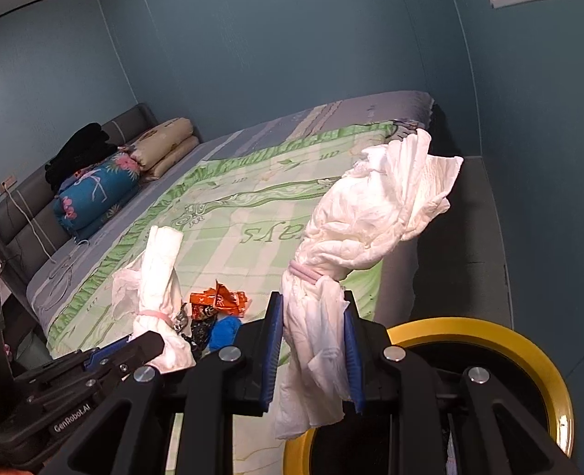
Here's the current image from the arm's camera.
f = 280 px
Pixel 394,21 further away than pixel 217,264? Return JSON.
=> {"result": true}
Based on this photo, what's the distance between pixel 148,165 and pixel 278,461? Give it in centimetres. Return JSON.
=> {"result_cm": 195.7}
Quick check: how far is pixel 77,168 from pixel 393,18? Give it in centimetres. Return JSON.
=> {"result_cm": 206.2}
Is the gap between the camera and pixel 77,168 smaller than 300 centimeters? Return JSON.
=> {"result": true}
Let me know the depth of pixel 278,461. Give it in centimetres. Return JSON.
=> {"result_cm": 26.3}
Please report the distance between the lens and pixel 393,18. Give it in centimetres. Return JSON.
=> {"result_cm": 109.8}
